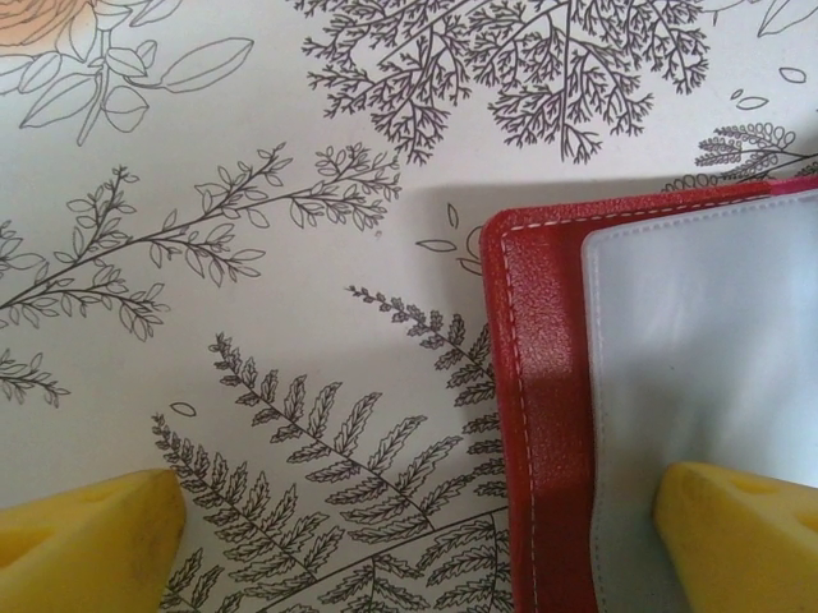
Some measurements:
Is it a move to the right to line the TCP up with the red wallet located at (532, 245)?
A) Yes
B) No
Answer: A
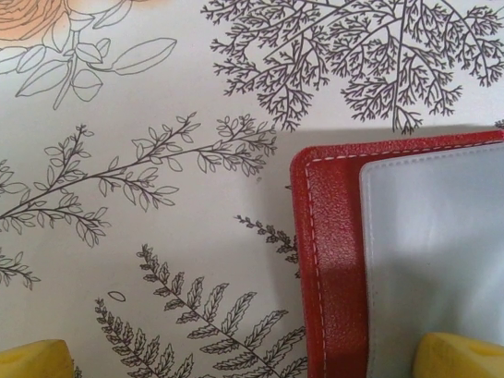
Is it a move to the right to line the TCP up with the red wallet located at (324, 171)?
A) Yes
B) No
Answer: A
